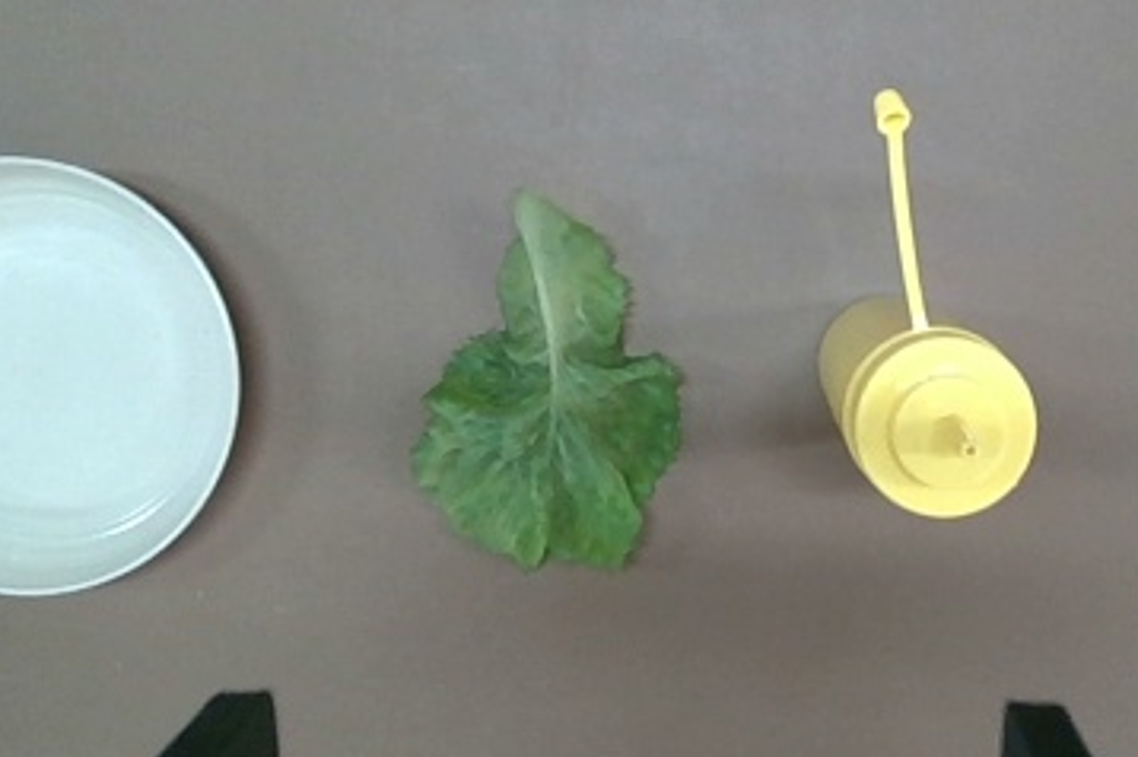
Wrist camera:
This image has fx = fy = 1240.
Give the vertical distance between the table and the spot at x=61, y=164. 2.3 centimeters
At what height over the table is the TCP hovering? 41.0 centimeters
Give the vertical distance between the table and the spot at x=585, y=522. 1.5 centimeters
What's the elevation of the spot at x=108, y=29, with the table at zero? 0.0 centimeters
